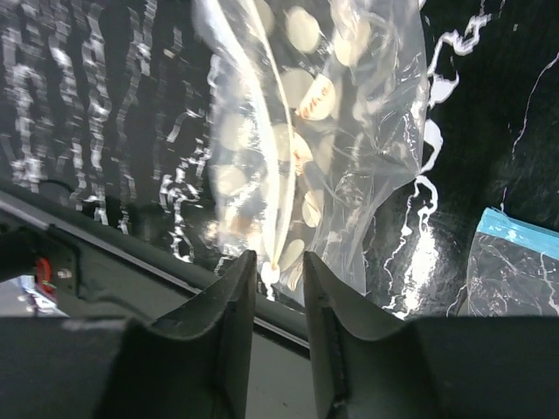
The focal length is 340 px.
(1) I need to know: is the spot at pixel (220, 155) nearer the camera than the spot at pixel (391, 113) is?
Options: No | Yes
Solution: No
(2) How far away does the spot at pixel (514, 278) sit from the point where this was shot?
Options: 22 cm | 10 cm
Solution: 22 cm
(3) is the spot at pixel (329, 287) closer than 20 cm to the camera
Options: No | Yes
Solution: Yes
